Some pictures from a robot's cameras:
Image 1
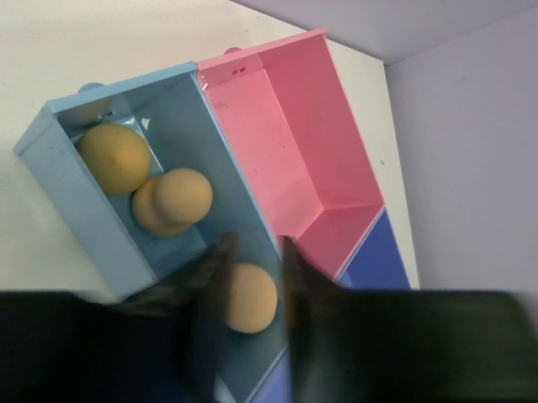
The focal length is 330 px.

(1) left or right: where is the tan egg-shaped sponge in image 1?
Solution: Left
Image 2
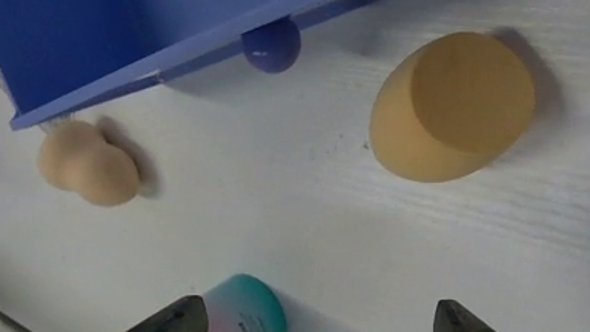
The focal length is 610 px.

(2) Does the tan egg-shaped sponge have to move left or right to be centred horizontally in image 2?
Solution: Left
